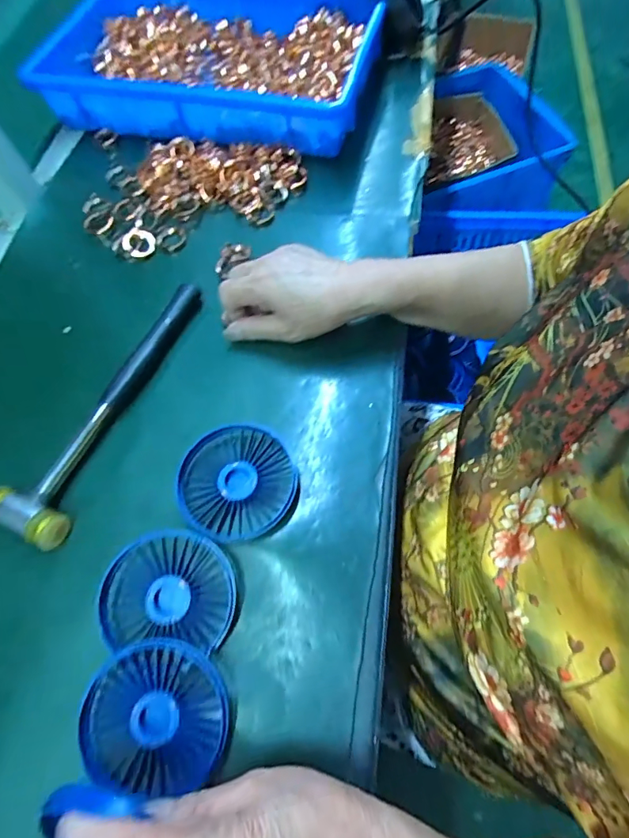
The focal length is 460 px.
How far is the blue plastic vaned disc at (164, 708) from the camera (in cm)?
27.8
